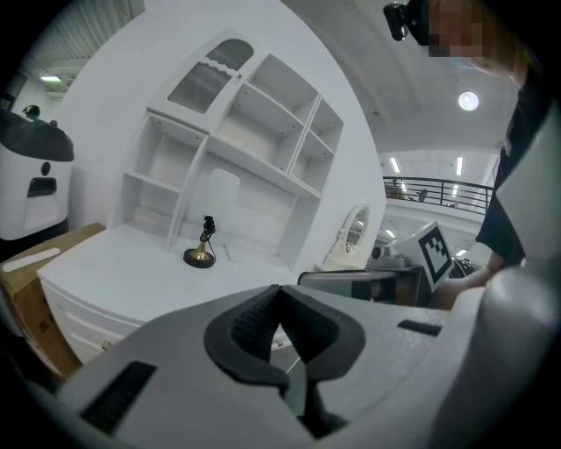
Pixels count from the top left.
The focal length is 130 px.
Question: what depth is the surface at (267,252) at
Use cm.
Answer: About 96 centimeters

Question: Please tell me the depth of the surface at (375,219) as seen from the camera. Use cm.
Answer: About 193 centimeters

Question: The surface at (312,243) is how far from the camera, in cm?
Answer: About 121 centimeters

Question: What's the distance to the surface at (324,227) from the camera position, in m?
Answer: About 1.26 meters

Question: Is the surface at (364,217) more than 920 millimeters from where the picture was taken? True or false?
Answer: True

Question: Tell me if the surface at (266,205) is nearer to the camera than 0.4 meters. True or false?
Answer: False

